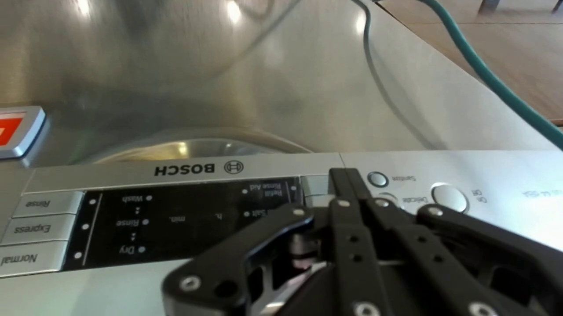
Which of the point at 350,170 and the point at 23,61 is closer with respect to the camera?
the point at 350,170

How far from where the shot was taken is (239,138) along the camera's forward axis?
0.809 feet

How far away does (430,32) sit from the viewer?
0.491 m

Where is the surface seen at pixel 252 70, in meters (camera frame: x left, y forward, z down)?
(0.032, 0.344, -0.095)

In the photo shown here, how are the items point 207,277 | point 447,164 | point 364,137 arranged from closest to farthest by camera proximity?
1. point 207,277
2. point 447,164
3. point 364,137

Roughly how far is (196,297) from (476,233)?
9.0 cm

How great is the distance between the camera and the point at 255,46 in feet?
1.299

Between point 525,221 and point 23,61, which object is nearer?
point 525,221

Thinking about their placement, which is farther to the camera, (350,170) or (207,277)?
(350,170)

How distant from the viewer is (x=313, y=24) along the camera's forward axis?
18.95 inches

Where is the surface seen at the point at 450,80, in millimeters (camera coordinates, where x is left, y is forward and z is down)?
(-186, 358, -88)

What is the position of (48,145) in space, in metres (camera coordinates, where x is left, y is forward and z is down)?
(0.164, 0.225, -0.010)

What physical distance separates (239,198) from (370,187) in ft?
0.259

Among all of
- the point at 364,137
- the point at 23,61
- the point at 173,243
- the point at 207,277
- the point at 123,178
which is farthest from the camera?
the point at 23,61

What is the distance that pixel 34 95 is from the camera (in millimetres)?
273

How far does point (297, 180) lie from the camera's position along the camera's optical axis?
0.195 meters

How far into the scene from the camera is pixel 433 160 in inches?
8.68

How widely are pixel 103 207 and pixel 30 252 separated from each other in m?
0.036

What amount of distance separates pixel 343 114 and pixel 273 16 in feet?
0.918

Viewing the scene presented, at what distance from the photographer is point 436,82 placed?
35.2cm

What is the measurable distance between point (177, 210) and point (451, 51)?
42.3cm

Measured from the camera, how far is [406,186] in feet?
0.655

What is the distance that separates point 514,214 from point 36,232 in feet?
0.862
